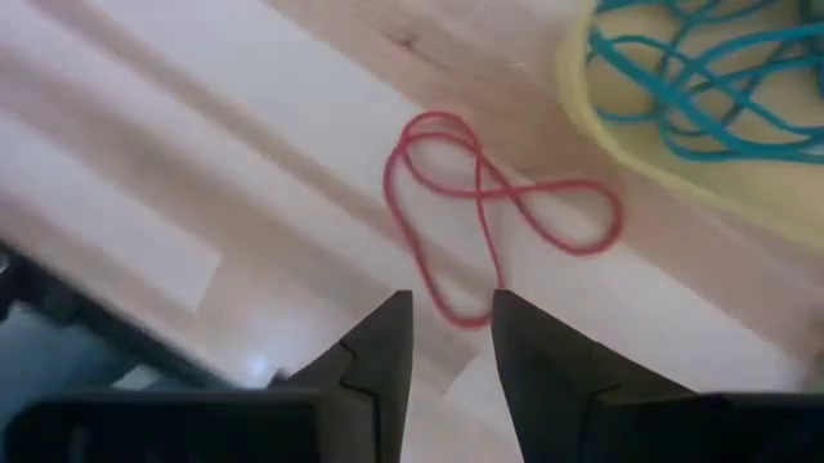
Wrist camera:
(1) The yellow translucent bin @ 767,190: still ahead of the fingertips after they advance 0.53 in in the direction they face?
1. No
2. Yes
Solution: 2. Yes
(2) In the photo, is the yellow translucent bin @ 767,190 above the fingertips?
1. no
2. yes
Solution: 2. yes
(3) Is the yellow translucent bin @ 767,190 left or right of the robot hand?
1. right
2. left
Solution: 1. right
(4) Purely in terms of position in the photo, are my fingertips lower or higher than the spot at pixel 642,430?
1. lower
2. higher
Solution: 2. higher
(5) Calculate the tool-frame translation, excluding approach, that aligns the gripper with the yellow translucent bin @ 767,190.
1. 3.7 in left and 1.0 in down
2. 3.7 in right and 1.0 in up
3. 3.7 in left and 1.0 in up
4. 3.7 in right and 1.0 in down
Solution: 2. 3.7 in right and 1.0 in up
